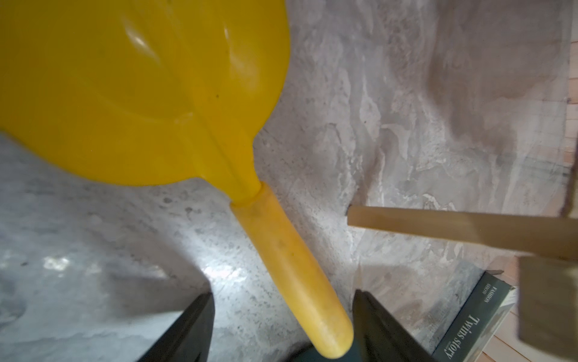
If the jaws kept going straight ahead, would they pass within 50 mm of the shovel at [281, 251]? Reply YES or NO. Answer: YES
